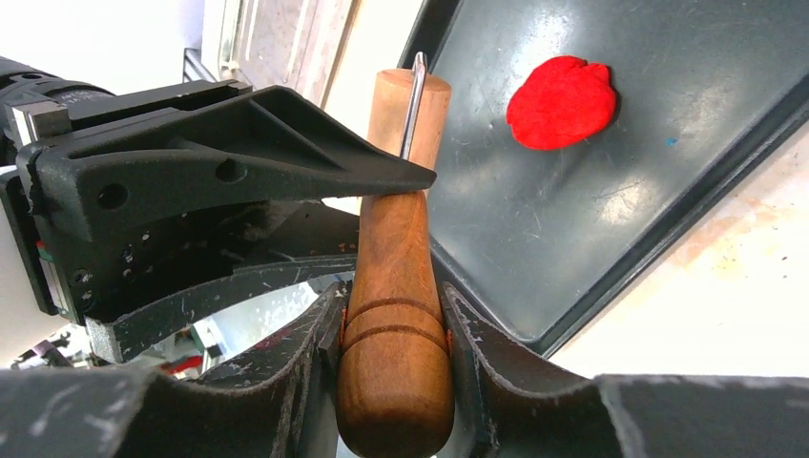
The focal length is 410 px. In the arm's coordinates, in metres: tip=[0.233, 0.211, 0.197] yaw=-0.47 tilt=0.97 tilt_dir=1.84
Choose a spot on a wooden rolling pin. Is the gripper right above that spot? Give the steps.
Wooden rolling pin: pixel (394, 379)
Going straight down, the gripper lands at: (587, 221)
Gap right in the image ~ 0.038 m, ignoring height (the point only appears left of the landing spot because of the viewpoint)
Gap up in the image ~ -0.003 m
Image right, in the arm's axes = (cos(yaw), sin(yaw)) = (cos(-0.47), sin(-0.47)) = (0.892, -0.453)
Image up, in the arm's axes = (-sin(yaw), cos(yaw)) = (0.453, 0.892)
Move = gap right * image right + gap up * image up = 0.038 * (0.892, -0.453) + (-0.003) * (0.453, 0.892) = (0.033, -0.020) m
New position = tip + move = (0.233, 0.211) + (0.033, -0.020) = (0.266, 0.191) m
Distance to move = sqrt(0.033**2 + (-0.020)**2) = 0.039 m
Lined up (within 0.02 m)? 0.039 >= 0.02, so no
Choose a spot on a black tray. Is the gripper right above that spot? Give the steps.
Black tray: pixel (554, 223)
Going straight down, the gripper lands at: (587, 221)
Gap right in the image ~ -0.023 m
Gap up in the image ~ -0.005 m
Image right, in the arm's axes = (cos(yaw), sin(yaw)) = (cos(-0.47), sin(-0.47)) = (0.892, -0.453)
Image up, in the arm's axes = (-sin(yaw), cos(yaw)) = (0.453, 0.892)
Move = gap right * image right + gap up * image up = -0.023 * (0.892, -0.453) + (-0.005) * (0.453, 0.892) = (-0.023, 0.006) m
New position = tip + move = (0.233, 0.211) + (-0.023, 0.006) = (0.210, 0.217) m
Distance to move = sqrt((-0.023)**2 + 0.006**2) = 0.024 m
Lined up (within 0.02 m)? 0.024 >= 0.02, so no
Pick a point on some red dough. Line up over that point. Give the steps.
Red dough: pixel (560, 110)
Going straight down, the gripper lands at: (587, 221)
Gap right in the image ~ -0.019 m
Gap up in the image ~ 0.073 m
Image right, in the arm's axes = (cos(yaw), sin(yaw)) = (cos(-0.47), sin(-0.47)) = (0.892, -0.453)
Image up, in the arm's axes = (-sin(yaw), cos(yaw)) = (0.453, 0.892)
Move = gap right * image right + gap up * image up = -0.019 * (0.892, -0.453) + 0.073 * (0.453, 0.892) = (0.016, 0.074) m
New position = tip + move = (0.233, 0.211) + (0.016, 0.074) = (0.249, 0.285) m
Distance to move = sqrt(0.016**2 + 0.074**2) = 0.076 m
Lined up already (within 0.02 m)? 0.076 >= 0.02, so no
